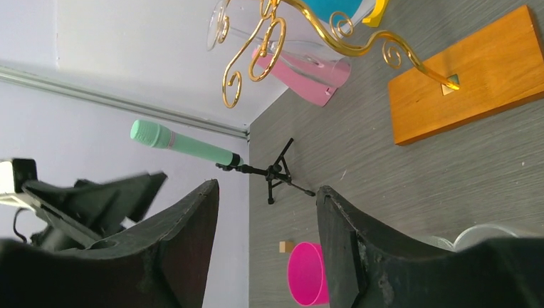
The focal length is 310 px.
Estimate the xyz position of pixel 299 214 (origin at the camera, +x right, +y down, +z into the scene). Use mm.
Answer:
(65, 146, 738)

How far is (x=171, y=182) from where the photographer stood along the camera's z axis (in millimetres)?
953

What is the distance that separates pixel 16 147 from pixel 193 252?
0.921 m

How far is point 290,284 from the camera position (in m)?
0.443

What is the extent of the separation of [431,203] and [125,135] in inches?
33.21

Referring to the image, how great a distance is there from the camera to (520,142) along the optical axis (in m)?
0.371

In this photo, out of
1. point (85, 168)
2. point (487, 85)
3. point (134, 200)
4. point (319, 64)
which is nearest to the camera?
point (134, 200)

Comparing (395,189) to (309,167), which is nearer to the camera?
(395,189)

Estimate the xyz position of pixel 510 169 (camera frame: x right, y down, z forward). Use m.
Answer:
(0.294, 0.019, 0.374)

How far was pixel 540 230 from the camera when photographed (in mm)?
339

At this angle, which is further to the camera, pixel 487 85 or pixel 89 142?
pixel 89 142

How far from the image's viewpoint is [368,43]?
14.21 inches

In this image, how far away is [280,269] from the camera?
2.496 feet

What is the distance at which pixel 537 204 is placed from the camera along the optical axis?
13.58 inches

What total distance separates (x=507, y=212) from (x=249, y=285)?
0.689 m

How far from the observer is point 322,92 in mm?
705

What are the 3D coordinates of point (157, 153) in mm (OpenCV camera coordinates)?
(-359, -1, 963)

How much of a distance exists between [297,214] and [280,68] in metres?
0.342

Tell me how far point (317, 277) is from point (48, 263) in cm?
45.0

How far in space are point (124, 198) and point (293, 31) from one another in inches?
22.40

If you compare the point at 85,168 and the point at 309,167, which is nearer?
the point at 309,167

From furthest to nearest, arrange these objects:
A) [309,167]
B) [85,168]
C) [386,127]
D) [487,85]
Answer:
[85,168], [309,167], [386,127], [487,85]

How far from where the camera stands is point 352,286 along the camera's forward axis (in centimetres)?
8.1
